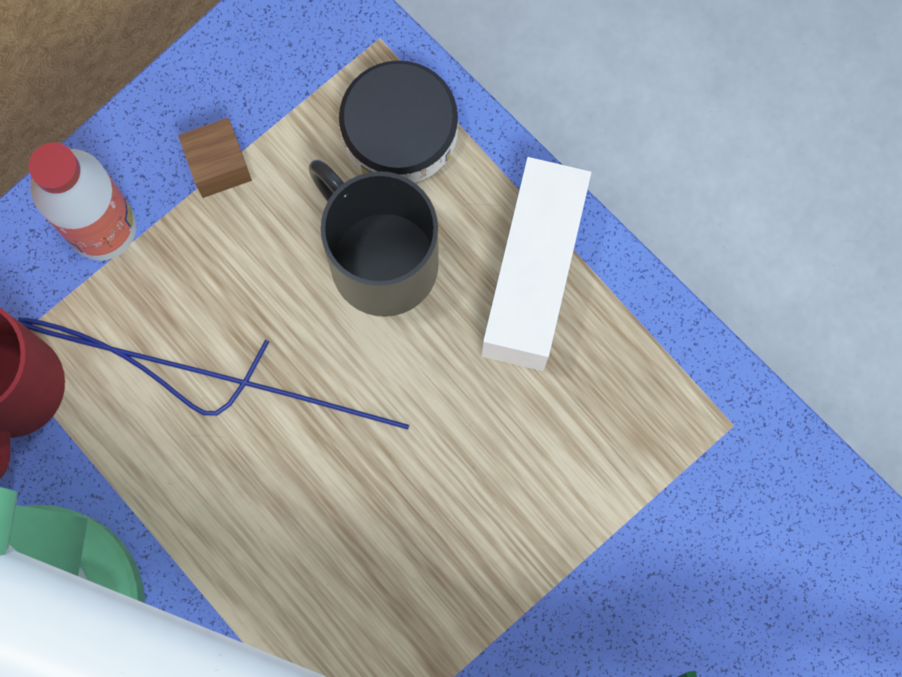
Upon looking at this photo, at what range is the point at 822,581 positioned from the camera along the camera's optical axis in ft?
3.77

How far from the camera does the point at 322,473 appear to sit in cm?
116.2

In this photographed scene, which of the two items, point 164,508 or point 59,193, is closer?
point 59,193

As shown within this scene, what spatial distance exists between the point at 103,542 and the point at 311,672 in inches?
11.73

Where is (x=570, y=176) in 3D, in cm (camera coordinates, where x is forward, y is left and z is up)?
(114.2, -8.2, 11.2)

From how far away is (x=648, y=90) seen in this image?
74.22 inches

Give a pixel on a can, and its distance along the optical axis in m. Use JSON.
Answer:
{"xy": [399, 120], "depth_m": 1.174}

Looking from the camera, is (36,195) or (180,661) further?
(36,195)

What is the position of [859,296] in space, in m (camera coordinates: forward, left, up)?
(1.842, -0.455, 0.046)

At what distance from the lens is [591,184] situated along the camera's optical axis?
1864 mm

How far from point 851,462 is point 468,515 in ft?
0.89

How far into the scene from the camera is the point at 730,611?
3.761 feet

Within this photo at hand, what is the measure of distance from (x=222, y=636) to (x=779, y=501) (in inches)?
18.24

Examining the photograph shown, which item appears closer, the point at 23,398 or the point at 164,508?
the point at 23,398

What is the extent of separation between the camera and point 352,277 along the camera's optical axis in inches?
42.68

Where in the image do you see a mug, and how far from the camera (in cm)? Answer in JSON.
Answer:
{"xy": [378, 239], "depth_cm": 119.0}

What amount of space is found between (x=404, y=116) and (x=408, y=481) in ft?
0.85

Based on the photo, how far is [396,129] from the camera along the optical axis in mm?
1173

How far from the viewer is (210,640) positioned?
2.766 ft
